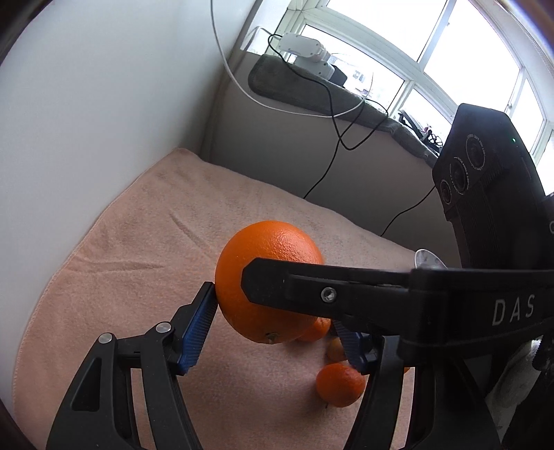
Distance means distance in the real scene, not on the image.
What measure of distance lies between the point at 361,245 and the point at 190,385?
0.299 meters

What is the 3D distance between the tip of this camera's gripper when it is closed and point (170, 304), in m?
0.089

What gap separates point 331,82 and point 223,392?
532 millimetres

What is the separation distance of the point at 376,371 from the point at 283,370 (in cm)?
11.9

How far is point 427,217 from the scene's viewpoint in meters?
0.489

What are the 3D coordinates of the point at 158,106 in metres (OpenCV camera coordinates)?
(-0.135, -0.145, 0.193)

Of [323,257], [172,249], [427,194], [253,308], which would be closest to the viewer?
[253,308]

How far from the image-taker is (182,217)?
218mm

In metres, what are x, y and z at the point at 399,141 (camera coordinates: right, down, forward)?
(0.279, -0.195, 0.380)

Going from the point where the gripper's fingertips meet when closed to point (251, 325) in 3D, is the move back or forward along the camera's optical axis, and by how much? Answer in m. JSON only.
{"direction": "back", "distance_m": 0.036}

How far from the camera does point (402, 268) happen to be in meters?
0.328

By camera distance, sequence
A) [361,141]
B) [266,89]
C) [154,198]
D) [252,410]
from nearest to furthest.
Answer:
[252,410] < [154,198] < [266,89] < [361,141]

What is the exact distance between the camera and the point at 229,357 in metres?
0.141

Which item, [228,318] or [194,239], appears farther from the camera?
[194,239]

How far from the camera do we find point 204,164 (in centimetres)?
30.3

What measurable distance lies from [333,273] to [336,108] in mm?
399

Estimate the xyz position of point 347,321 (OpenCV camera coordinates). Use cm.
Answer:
(2.4, 3.0, 6.1)

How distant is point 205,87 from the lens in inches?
11.59

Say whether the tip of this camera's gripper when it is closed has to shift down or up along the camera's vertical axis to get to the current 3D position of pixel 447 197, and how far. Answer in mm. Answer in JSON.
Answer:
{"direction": "up", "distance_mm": 56}

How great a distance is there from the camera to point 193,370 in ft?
0.398

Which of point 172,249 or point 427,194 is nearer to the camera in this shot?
point 172,249

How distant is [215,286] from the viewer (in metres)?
0.109

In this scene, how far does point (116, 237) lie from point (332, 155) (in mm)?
413

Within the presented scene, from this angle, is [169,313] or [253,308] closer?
[253,308]

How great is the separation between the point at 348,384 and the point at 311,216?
0.781 feet

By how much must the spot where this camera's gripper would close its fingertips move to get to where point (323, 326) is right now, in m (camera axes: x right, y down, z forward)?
(0.044, 0.050, 0.036)

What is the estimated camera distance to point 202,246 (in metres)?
0.204
